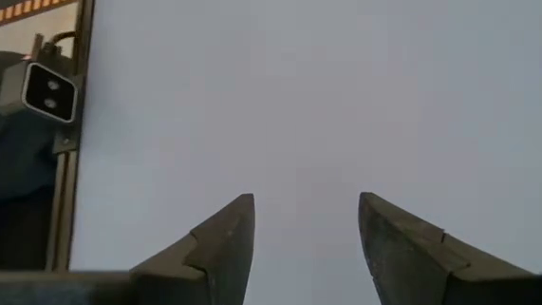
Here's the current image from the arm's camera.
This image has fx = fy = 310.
At what distance from the camera does point (217, 52) appear? 27.8cm
depth of point (100, 244) 25.1cm
At what distance from the camera does point (120, 219) appear? 25.4cm
Depth reading at point (120, 166)? 27.0cm
what depth is point (298, 132) at 23.4cm
Is it point (47, 3) or point (126, 240) that's farther from the camera? point (47, 3)
What is the Euclidean distance between point (120, 166) and point (100, 244)? 6.5cm
